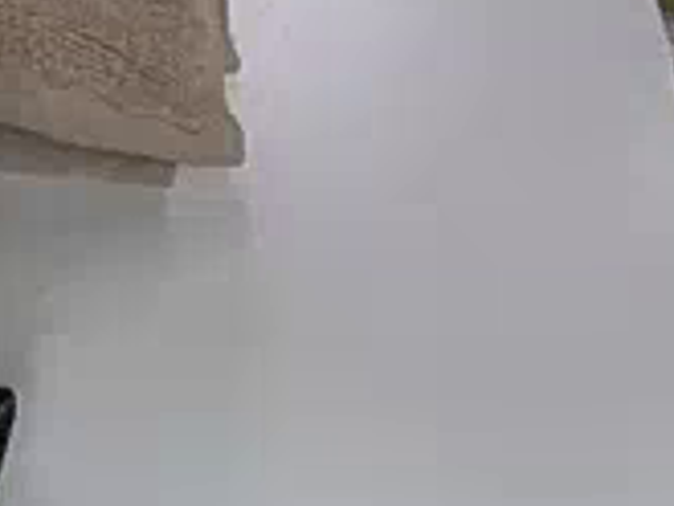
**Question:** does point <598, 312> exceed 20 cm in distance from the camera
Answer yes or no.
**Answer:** yes

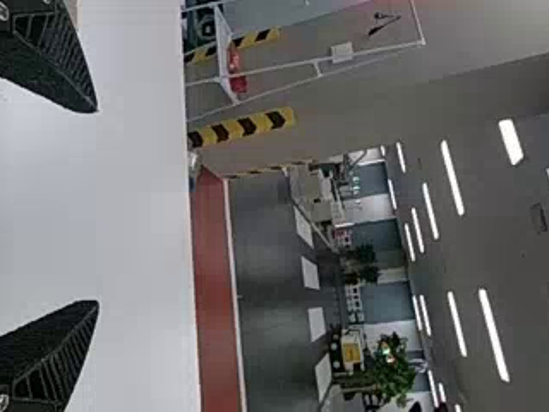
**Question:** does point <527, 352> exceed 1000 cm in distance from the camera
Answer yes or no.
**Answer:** no

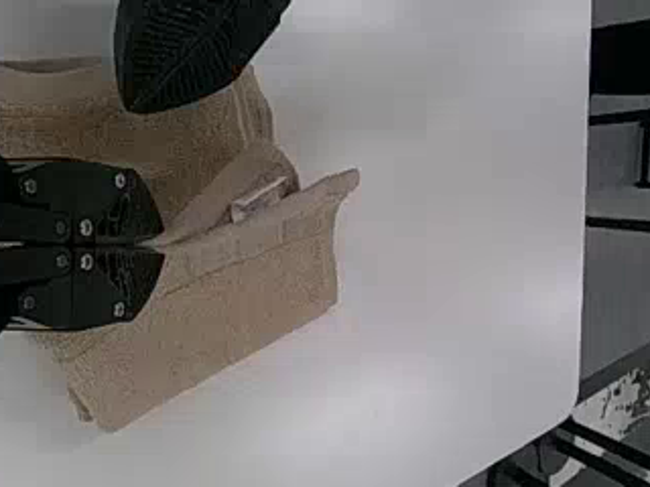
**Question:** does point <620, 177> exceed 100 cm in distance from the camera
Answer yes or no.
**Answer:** yes

